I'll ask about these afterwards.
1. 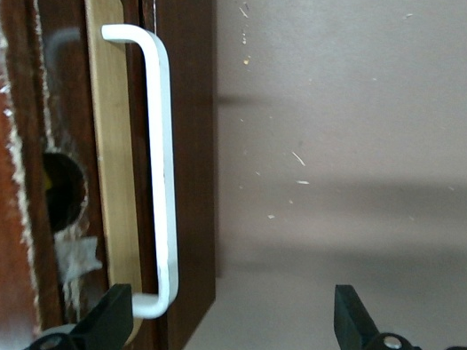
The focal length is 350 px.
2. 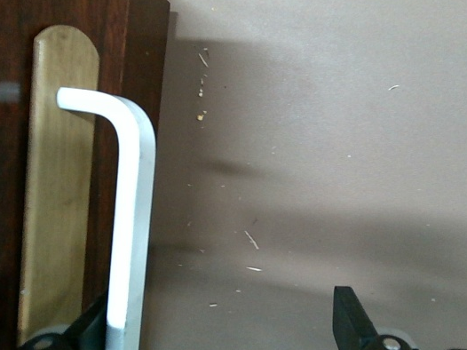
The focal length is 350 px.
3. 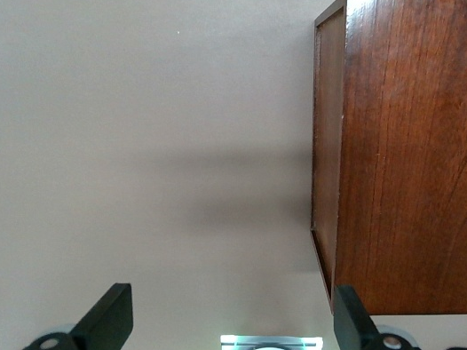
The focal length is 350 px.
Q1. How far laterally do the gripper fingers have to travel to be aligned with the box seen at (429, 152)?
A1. Right: 18.5 centimeters.

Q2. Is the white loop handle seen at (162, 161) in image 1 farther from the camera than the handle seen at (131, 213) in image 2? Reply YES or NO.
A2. YES.

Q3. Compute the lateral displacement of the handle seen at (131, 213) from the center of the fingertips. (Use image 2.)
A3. Left: 3.0 centimeters.

